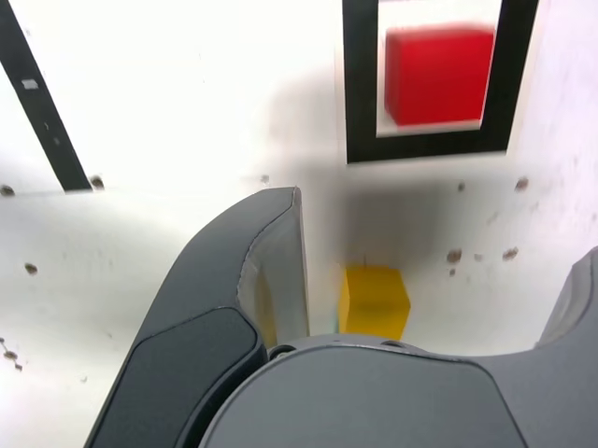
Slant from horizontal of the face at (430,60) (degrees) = 2
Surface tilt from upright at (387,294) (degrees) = 0
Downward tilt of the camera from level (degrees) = 59
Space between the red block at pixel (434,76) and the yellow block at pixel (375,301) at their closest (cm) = 12
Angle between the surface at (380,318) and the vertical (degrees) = 86
